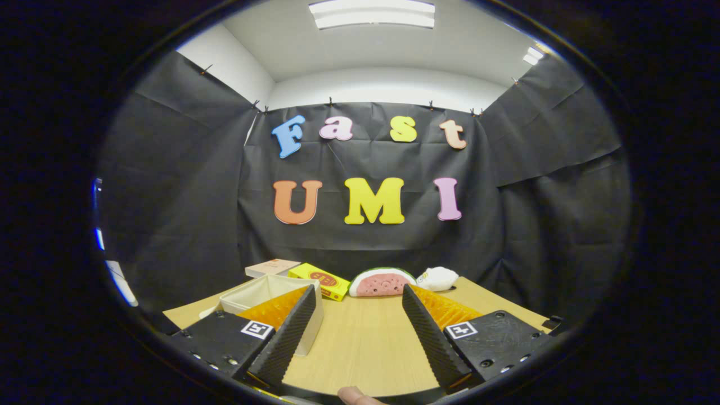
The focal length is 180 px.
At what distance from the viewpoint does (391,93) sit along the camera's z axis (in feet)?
4.387

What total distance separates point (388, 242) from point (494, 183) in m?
0.867

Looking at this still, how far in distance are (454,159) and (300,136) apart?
1.105 m

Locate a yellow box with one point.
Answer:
(322, 280)

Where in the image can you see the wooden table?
(360, 343)

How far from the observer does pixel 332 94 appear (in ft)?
4.514

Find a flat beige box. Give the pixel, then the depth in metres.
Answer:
(272, 267), 0.724 metres

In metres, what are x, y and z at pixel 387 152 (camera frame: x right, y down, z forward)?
(0.148, -0.410, 1.148)

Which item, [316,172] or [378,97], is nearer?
[316,172]

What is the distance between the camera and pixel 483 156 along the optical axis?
3.478 ft

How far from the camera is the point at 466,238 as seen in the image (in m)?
1.008

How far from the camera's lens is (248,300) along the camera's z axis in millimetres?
352

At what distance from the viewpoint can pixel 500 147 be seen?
958 mm

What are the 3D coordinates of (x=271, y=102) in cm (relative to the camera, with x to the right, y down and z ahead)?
(-101.4, -128.2, 144.1)

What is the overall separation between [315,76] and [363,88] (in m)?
0.705

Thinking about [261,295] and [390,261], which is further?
[390,261]

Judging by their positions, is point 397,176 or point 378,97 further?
point 378,97

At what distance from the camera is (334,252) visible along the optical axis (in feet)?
3.368

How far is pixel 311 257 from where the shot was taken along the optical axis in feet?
3.338

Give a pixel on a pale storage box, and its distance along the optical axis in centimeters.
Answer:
(264,289), 45.2 centimeters

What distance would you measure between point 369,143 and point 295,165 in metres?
0.529

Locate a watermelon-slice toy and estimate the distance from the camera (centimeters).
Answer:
(381, 282), 69.1 centimeters
